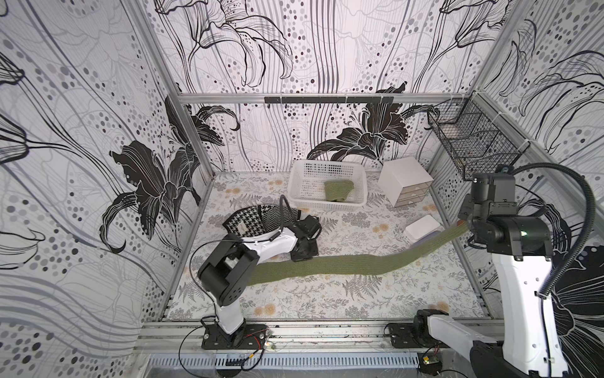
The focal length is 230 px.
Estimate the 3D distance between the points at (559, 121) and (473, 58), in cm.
37.7
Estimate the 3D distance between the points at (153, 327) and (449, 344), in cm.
91.1
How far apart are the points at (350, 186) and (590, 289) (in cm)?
76.3
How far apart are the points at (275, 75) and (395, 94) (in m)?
0.491
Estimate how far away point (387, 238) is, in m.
0.982
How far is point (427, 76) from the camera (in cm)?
89.5
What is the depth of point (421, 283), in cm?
86.2
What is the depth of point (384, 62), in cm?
85.5
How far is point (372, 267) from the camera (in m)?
0.888
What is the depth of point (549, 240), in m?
0.374
